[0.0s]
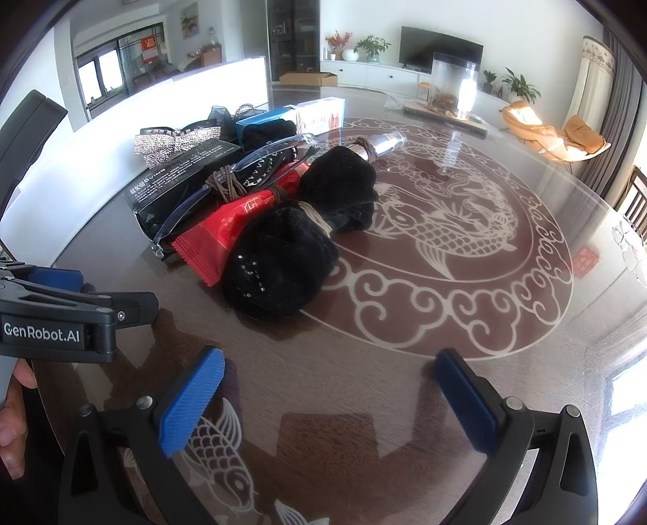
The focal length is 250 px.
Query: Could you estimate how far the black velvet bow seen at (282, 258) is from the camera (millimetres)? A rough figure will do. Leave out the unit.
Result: 109
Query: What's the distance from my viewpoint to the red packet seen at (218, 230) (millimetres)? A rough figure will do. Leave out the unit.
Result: 128
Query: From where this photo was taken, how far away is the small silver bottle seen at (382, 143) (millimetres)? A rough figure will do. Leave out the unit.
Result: 210
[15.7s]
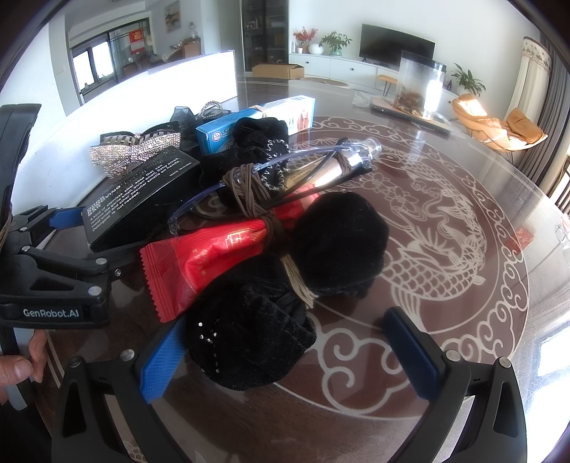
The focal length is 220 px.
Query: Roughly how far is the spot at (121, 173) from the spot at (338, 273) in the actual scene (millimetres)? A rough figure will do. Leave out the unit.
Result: 207
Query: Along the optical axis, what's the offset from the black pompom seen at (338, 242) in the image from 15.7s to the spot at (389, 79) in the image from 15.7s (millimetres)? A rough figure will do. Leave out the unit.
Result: 1621
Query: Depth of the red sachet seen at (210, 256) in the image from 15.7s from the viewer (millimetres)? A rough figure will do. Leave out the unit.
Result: 100
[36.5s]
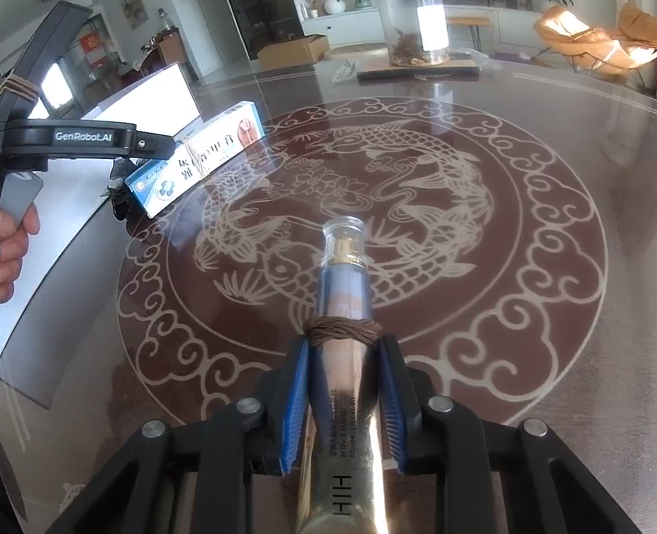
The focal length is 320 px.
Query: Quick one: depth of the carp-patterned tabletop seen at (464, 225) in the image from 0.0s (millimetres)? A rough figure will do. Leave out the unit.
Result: 174
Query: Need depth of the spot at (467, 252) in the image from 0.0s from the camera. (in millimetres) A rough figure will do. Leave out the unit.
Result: 157
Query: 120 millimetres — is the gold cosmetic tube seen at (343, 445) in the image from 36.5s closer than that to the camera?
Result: Yes.
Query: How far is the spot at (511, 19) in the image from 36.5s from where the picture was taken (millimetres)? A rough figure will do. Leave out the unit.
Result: 1570
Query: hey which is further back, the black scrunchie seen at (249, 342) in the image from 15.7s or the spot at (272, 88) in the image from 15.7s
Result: spot at (272, 88) in the image from 15.7s
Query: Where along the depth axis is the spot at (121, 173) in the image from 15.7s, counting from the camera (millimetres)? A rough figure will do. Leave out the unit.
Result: 155
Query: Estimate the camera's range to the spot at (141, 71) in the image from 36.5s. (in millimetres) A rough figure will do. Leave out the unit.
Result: 3097
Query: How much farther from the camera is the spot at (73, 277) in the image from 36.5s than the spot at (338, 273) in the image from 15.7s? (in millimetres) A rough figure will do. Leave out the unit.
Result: 156
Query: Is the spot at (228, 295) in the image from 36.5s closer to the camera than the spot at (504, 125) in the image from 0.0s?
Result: Yes.
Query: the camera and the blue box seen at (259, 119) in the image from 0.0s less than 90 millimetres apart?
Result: No.
